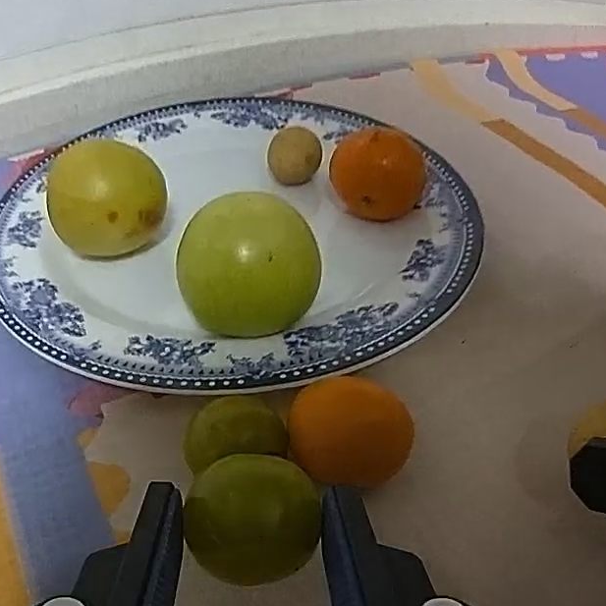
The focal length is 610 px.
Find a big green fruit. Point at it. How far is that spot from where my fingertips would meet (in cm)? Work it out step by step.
Where the fingertips would meet: pixel (250, 504), depth: about 13.1 cm
Big green fruit: pixel (248, 261), depth: about 18.9 cm
Ahead = object depth - fingertip depth = 18.9 - 13.1 = 5.8 cm
Right of the fingertips: about 0.0 cm
Down from the fingertips: about -6.2 cm
Straight-line distance = sqrt(ahead^2 + right^2 + down^2) = sqrt(5.8^2 + 0.0^2 + (-6.2)^2) = 8.5 cm
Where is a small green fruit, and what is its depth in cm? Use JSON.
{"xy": [251, 519], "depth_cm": 11.5}
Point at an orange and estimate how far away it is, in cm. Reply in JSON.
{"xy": [350, 431], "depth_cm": 15.6}
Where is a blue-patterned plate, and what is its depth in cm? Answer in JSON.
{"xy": [440, 299], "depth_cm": 20.8}
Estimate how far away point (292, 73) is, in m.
0.353
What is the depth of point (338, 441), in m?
0.156
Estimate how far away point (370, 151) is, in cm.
23.9
